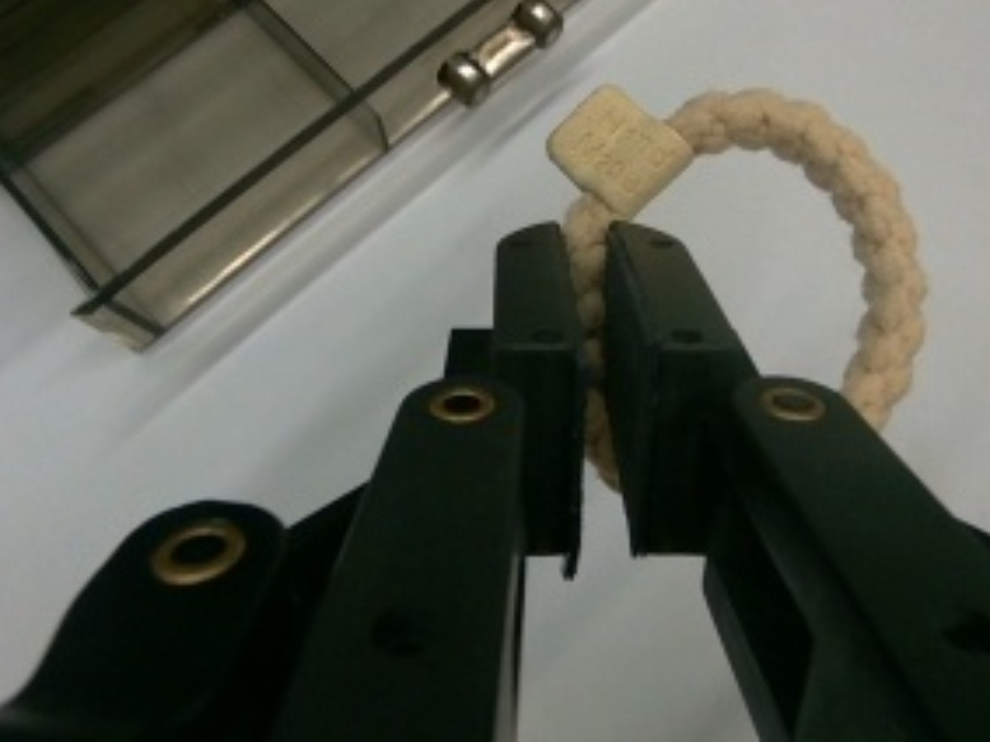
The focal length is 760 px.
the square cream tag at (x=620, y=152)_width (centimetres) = 1.5
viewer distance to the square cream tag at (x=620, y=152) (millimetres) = 98
